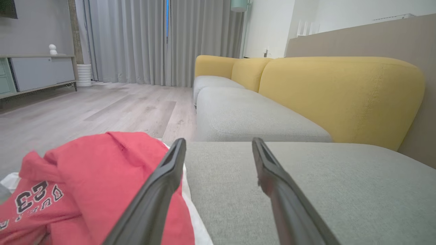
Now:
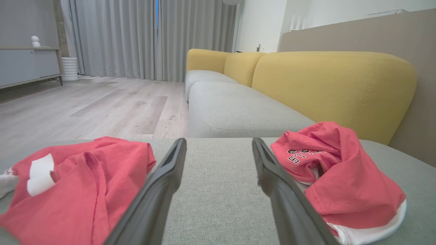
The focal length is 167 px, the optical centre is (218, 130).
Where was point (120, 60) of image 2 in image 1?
[131, 66]
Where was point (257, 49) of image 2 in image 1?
[264, 54]
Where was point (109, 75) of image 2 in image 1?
[121, 81]
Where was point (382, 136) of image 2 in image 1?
[391, 141]
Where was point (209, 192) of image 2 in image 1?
[212, 191]
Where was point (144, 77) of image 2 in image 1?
[154, 83]
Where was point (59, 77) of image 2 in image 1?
[74, 82]
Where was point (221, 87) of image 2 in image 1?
[228, 92]
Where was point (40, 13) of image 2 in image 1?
[57, 23]
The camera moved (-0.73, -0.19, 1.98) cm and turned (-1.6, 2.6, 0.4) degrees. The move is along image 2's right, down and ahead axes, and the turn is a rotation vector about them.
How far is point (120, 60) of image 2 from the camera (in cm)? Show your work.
Match in image 1: (131, 66)
Lens distortion: small
Without the rotation = (131, 66) rotated by (1.6, -2.6, -0.4) degrees = (120, 60)
Disparity in x = 120 - 120 = 0 px, too small to triangulate
Depth ≈ 311.4 cm
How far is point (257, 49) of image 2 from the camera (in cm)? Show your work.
Match in image 1: (264, 54)
Lens distortion: small
Without the rotation = (264, 54) rotated by (1.6, -2.6, -0.4) degrees = (256, 49)
Disparity in x = 256 - 257 = -1 px, too small to triangulate
Depth ≈ 224.9 cm
